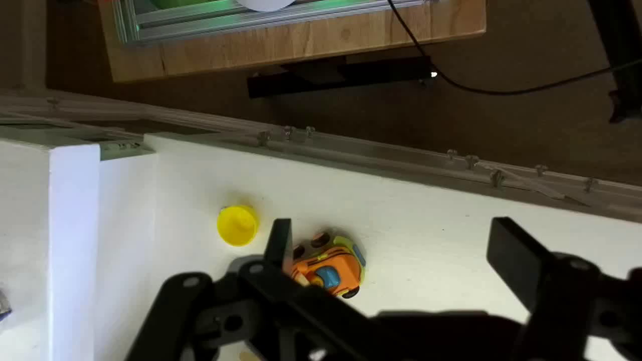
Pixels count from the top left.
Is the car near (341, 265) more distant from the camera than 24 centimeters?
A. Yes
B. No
A

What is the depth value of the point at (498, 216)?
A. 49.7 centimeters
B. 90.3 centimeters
A

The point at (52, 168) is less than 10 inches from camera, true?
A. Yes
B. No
B

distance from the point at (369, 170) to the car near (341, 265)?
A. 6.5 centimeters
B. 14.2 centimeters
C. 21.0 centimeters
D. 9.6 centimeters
B

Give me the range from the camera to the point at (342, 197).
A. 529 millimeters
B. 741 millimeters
A

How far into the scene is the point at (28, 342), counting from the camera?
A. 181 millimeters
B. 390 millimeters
B

